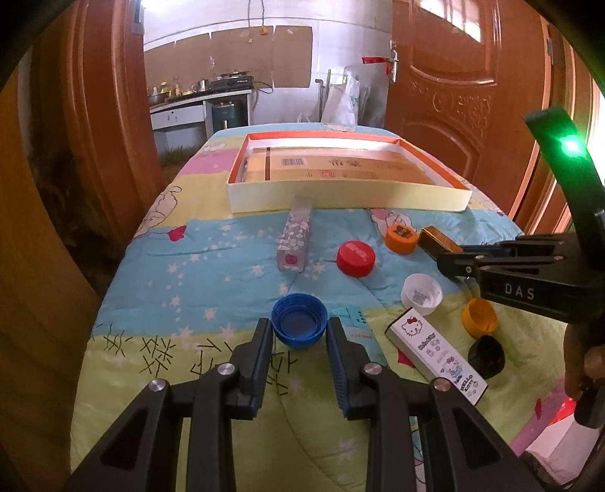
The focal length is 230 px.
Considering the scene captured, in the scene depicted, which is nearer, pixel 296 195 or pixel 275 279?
pixel 275 279

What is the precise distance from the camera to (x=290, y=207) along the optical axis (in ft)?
0.757

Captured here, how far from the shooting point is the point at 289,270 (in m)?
0.174

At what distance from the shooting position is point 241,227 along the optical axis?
0.690 feet

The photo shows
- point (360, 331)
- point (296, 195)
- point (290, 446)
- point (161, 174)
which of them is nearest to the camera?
point (290, 446)

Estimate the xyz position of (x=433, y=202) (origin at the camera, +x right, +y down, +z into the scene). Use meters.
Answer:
(0.161, -0.075, 0.241)

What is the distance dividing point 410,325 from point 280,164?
265 mm

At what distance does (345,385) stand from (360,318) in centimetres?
6.8

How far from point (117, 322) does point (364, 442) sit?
0.178 m

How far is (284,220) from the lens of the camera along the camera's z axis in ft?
0.719

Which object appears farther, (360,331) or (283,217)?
(283,217)

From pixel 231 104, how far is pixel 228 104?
23 millimetres

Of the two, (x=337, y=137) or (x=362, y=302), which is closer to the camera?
(x=362, y=302)

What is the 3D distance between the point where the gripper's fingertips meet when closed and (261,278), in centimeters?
5.2

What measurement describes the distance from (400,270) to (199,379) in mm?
163

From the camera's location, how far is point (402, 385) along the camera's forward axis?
0.207ft

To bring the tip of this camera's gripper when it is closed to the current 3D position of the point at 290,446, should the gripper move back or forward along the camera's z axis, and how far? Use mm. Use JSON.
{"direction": "back", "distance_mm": 42}

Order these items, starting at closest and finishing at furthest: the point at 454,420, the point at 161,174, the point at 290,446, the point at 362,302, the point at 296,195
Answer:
the point at 454,420 < the point at 290,446 < the point at 362,302 < the point at 296,195 < the point at 161,174

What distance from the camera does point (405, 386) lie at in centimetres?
6.7

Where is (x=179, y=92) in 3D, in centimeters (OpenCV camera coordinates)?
(-109.3, -155.4, 145.4)

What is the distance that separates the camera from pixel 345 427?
0.095 meters

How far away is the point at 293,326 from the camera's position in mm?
120

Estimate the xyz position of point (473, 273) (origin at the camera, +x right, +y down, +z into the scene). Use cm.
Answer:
(12.4, 0.6, 13.3)

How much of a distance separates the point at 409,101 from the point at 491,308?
1044mm

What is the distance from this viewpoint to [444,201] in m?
0.240

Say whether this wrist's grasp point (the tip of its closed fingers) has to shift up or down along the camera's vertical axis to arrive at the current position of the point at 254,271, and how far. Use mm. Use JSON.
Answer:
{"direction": "up", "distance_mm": 29}

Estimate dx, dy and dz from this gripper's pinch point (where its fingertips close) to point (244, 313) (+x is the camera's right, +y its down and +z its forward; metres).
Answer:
(-0.035, -0.003, 0.014)
